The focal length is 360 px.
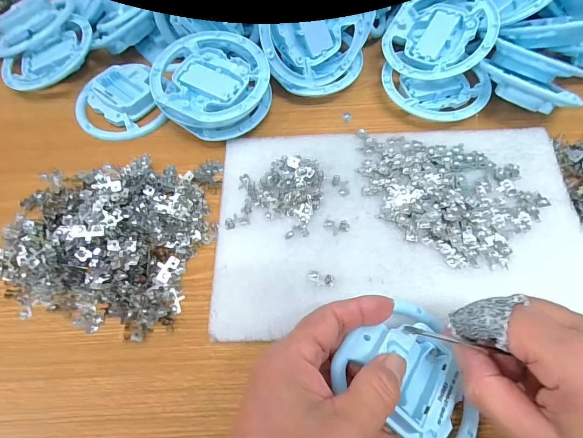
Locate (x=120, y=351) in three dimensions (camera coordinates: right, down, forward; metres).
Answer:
(-0.126, 0.098, 0.268)

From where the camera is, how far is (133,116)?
1.217 ft

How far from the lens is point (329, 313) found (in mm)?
222

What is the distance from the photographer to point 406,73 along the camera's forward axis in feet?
1.187

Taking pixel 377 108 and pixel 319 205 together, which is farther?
pixel 377 108

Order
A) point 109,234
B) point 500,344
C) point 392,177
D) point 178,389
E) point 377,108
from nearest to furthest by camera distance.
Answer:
point 500,344, point 178,389, point 109,234, point 392,177, point 377,108

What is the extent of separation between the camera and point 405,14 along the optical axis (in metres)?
0.382

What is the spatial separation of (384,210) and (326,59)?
0.168 m

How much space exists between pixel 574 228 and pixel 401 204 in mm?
144

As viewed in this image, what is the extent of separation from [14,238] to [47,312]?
0.076m

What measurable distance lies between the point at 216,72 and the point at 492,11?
27.0 cm

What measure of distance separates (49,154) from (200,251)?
0.196 m

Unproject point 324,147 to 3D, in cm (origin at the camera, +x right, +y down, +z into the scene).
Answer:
(3.1, -6.7, 34.5)

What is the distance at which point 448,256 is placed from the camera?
0.291 metres

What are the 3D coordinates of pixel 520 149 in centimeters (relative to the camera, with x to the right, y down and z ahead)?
(21.5, -6.5, 34.0)

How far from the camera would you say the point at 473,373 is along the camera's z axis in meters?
0.195

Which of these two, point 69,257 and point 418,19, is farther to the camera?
point 418,19

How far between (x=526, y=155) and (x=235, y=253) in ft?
0.921

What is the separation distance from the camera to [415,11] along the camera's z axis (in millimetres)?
380

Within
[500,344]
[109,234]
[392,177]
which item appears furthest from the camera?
[392,177]

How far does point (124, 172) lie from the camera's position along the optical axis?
33.8cm

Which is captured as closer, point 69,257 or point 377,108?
point 69,257

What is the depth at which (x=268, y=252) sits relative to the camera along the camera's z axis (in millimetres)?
296
